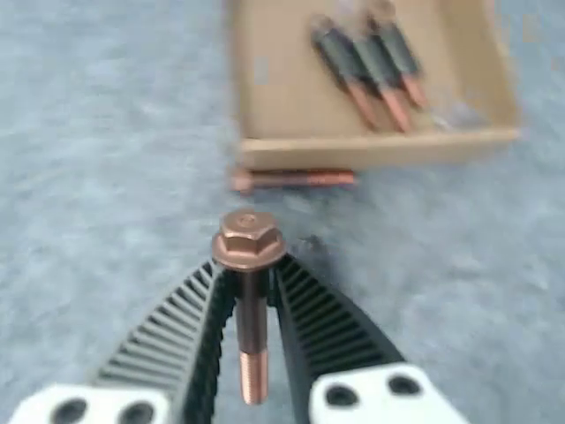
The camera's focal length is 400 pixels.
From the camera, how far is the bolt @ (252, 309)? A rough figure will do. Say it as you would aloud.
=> one hundred fourteen millimetres
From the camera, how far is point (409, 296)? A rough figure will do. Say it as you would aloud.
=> two hundred twenty-four millimetres
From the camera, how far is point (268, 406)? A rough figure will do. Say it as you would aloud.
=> two hundred three millimetres
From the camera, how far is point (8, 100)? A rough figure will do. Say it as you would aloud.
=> two hundred forty-eight millimetres
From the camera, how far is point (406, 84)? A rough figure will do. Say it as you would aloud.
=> two hundred fifty-five millimetres
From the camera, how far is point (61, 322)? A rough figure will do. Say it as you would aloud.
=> two hundred ten millimetres
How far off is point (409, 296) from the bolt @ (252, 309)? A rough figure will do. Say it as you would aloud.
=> one hundred thirty-seven millimetres
